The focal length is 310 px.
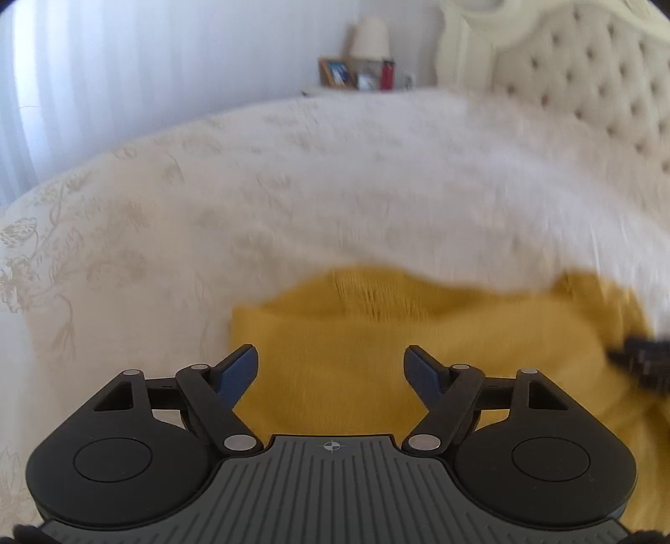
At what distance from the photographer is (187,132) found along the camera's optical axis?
0.409 m

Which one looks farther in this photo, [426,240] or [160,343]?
[426,240]

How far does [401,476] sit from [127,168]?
1.406 feet

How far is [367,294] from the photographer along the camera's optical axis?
0.716ft

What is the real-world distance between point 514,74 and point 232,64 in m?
1.200

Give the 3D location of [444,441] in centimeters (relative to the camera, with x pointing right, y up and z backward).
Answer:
(2.6, -3.6, -6.1)

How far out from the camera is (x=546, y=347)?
0.185 metres

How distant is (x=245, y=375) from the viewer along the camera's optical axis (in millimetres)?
122

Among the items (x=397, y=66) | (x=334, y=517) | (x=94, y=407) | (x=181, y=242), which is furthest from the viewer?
(x=397, y=66)

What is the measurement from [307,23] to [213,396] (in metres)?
1.663

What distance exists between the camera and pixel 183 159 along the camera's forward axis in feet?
1.193

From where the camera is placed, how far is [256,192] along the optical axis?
0.338 m

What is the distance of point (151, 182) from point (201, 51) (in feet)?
3.291

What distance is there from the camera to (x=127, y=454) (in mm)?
49

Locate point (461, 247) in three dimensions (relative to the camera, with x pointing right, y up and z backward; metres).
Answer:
(0.124, 0.033, -0.278)

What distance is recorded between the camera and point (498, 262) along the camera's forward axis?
267mm

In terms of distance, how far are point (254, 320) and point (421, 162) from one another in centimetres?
36.6

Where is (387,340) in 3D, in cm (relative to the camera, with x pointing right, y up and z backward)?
(3.4, -3.7, -18.9)

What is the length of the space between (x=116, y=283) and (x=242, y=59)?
1265 mm

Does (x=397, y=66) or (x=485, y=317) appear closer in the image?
(x=485, y=317)

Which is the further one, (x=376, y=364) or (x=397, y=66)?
(x=397, y=66)

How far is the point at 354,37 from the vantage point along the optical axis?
136.3 centimetres

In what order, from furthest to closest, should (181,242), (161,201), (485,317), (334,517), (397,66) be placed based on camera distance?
(397,66), (161,201), (181,242), (485,317), (334,517)
